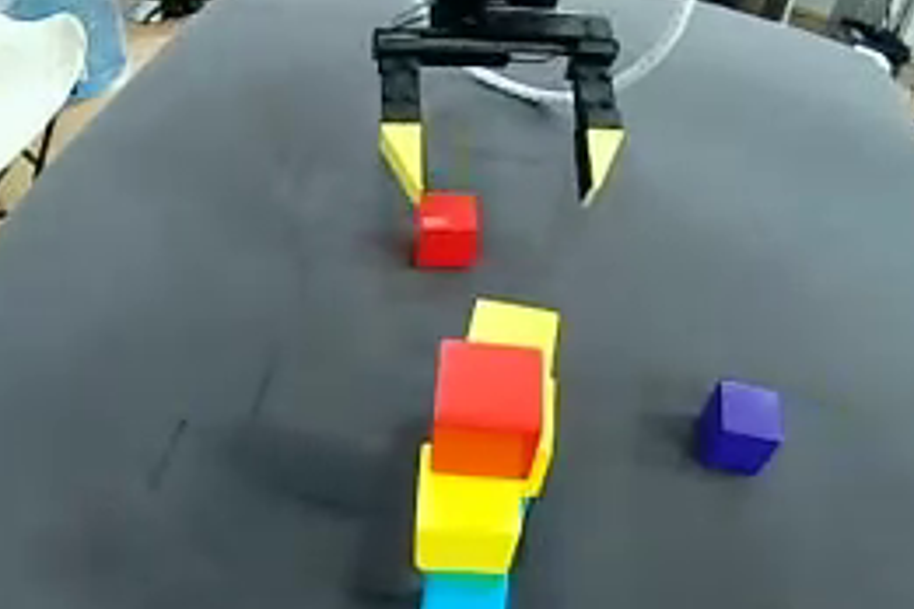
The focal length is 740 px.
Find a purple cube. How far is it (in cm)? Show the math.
Position in the image: (737, 432)
Endpoints: (732, 469), (747, 383)
Size in pixels = sqrt((747 - 732)^2 + (469 - 383)^2) = 87 px
Real size ≈ 4.1 cm
Distance from the camera = focal length * real size / size in pixels = 740 * 4.1 / 87 = 34.9 cm
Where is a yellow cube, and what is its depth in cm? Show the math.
Position in the image: (467, 512)
Endpoints: (420, 508), (521, 516)
Size in pixels = sqrt((521 - 420)^2 + (516 - 508)^2) = 101 px
Real size ≈ 3.0 cm
Distance from the camera = focal length * real size / size in pixels = 740 * 3.0 / 101 = 22.0 cm
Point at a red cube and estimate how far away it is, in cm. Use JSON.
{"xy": [442, 215], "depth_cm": 38.7}
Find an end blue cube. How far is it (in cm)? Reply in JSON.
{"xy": [467, 607], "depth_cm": 25.7}
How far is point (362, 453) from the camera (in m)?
0.328
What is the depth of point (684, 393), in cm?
37.1
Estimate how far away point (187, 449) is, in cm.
31.7
